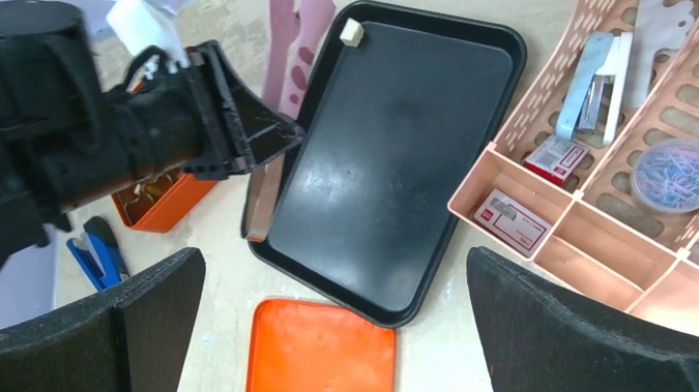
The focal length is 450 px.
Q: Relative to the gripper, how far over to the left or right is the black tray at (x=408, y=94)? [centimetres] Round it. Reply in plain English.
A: The side-to-side move that centers the gripper on the black tray at (x=408, y=94) is 8 centimetres right.
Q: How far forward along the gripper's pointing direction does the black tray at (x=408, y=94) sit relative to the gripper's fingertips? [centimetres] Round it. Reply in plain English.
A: The remaining forward travel before the fingers are even with the black tray at (x=408, y=94) is 35 centimetres.
